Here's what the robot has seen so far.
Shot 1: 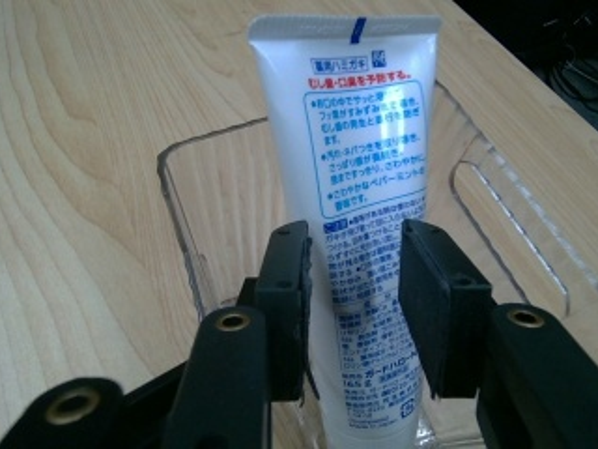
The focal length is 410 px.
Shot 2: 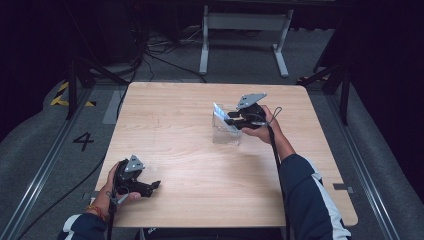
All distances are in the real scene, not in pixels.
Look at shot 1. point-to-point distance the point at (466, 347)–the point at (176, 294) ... 0.159 metres
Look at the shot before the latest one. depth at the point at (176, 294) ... 0.203 metres
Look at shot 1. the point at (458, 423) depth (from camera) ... 0.181 metres
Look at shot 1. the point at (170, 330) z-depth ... 0.193 metres
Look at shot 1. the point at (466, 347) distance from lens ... 0.072 metres
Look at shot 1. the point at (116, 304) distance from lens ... 0.198 metres
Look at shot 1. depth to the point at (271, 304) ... 0.073 metres
